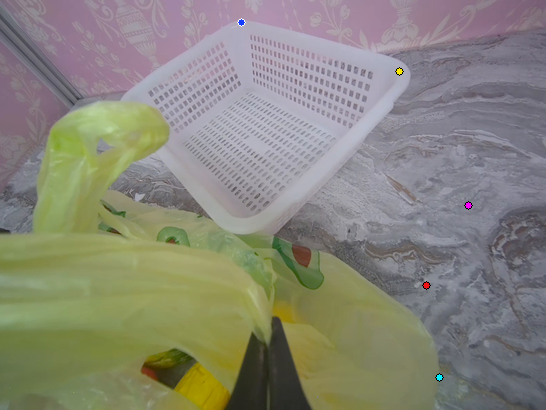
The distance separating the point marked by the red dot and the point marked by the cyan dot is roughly 73 mm.
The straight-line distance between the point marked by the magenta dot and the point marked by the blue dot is 441 mm.
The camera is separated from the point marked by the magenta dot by 272 mm.
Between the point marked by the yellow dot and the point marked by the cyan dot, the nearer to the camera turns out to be the point marked by the cyan dot.
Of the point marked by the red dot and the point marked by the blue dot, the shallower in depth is the point marked by the red dot.
